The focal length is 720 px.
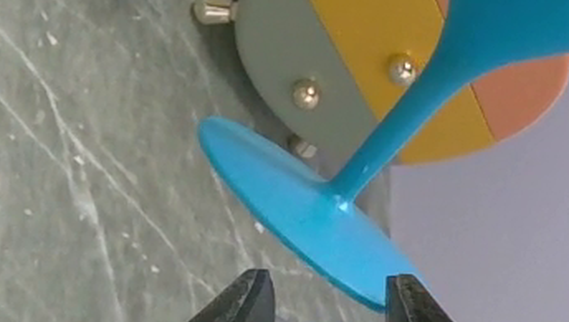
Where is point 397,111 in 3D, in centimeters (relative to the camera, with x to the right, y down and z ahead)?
(2.9, -1.2, 18.0)

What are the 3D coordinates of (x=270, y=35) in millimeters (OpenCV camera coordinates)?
(-8, -89, 520)

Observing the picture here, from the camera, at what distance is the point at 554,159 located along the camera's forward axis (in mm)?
780

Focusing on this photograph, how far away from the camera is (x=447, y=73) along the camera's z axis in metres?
0.173

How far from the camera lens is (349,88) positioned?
0.542 meters

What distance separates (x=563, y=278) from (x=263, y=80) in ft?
1.261

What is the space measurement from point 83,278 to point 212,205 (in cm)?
13.7

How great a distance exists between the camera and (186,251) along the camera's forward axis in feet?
1.560

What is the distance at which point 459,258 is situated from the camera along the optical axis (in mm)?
775

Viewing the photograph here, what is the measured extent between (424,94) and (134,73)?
0.320 metres

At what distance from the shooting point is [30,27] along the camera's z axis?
0.398 meters

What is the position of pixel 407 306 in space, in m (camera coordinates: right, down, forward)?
(0.020, 0.023, 0.113)

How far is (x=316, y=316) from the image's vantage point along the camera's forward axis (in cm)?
61.9

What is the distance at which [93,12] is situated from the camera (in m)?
0.444

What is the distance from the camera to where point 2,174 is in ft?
1.184
